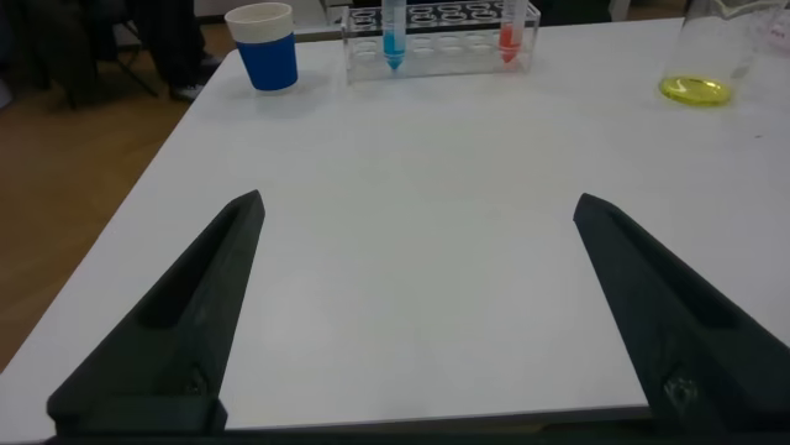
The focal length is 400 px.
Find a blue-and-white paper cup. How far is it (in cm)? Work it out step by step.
Pixel: (267, 72)
Edge pixels: (238, 50), (294, 44)
Size in the image = sqrt((294 - 238)**2 + (50 - 44)**2) = 56 px
Actual size ~ 6.6 cm
Depth = focal length * actual size / size in the image = 400 * 6.6 / 56 = 47.1 cm
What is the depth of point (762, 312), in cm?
24.7
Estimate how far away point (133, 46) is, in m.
2.683
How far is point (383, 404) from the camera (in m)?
0.219
